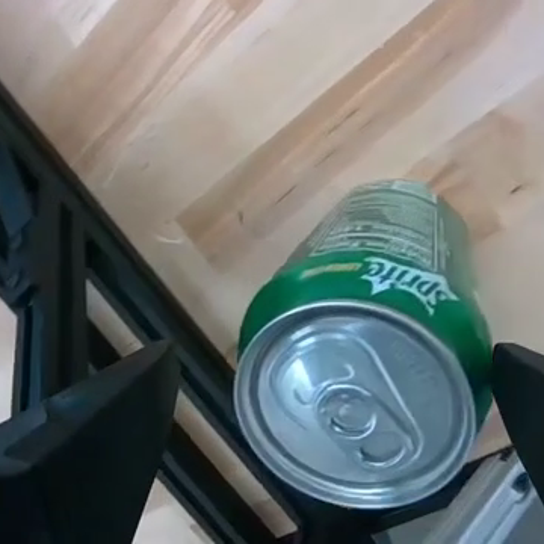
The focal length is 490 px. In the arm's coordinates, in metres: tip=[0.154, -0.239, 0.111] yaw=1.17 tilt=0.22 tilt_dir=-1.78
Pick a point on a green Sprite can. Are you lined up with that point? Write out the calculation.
Green Sprite can: at (363, 398)
Spot straight below the gripper: (336, 361)
Offset right in the image ≈ 0.007 m
Offset up in the image ≈ -0.001 m
Image right, in the arm's axes = (cos(yaw), sin(yaw)) = (cos(1.17), sin(1.17)) = (0.390, 0.921)
Image up, in the arm's axes = (-sin(yaw), cos(yaw)) = (-0.921, 0.390)
Move = offset right · image right + offset up · image up = 0.007 · (0.390, 0.921) + (-0.001) · (-0.921, 0.390) = (0.004, 0.006) m
Goal = tip + move = (0.154, -0.239) + (0.004, 0.006) = (0.158, -0.233) m
Distance to move = √(0.004² + 0.006²) = 0.007 m
Lined up (within 0.02 m)? 0.007 < 0.02, so yes
